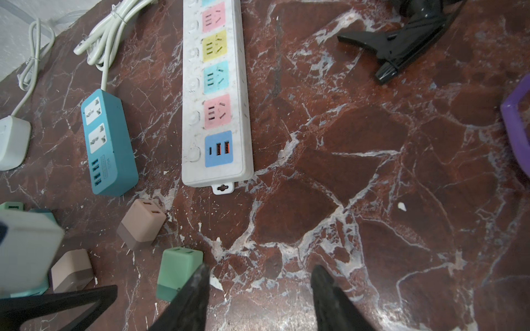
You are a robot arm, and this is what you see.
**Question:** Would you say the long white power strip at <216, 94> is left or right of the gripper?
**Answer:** Left.

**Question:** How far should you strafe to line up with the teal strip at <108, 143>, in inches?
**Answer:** 8.2 inches left.

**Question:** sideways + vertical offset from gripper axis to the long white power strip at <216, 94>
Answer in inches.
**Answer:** 1.8 inches left; 2.3 inches up.

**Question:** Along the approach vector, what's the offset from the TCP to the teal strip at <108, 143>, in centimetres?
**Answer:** Approx. 19.1 centimetres.

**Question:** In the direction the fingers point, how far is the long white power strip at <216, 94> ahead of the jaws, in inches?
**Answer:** Approx. 6.6 inches.

